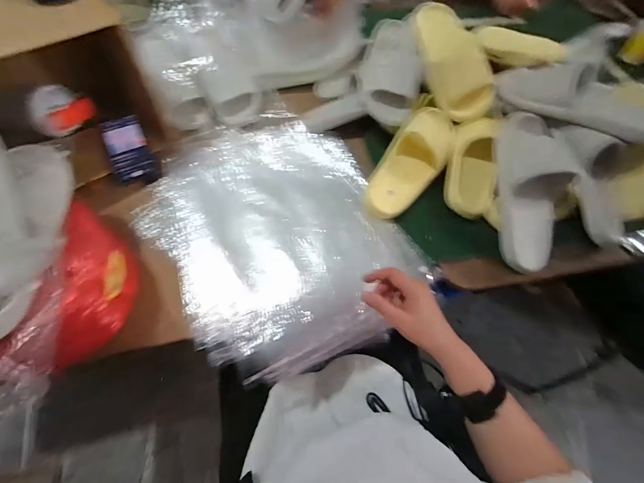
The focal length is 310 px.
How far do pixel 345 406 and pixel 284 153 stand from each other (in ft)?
1.603

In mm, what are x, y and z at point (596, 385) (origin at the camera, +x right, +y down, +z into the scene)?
(1071, 559, 1200)

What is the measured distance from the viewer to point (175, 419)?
104.5 centimetres

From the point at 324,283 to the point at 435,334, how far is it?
0.613ft

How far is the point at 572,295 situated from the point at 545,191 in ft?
2.113

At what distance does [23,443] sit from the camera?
3.196 ft

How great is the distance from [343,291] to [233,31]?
0.726 m

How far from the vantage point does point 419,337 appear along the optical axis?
40.5 centimetres

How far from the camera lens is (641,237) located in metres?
0.690

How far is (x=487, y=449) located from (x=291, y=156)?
573 mm

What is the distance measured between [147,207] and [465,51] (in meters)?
0.693

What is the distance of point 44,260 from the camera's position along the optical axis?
1.237ft

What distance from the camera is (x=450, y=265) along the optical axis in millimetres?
532

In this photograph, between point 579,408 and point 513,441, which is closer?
point 513,441

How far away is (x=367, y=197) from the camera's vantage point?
1.938 feet

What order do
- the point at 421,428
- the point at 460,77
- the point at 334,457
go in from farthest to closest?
the point at 460,77, the point at 421,428, the point at 334,457

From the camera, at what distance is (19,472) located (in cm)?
95.0

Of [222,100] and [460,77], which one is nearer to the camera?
[460,77]

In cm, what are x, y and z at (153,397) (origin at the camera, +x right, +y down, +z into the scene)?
(-57.2, 52.9, 104.7)

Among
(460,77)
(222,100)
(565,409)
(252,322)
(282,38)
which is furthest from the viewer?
(565,409)

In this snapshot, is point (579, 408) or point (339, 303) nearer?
point (339, 303)

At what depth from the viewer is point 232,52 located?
30.05 inches

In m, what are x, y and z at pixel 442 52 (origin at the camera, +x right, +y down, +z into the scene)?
(0.243, -0.382, 0.624)
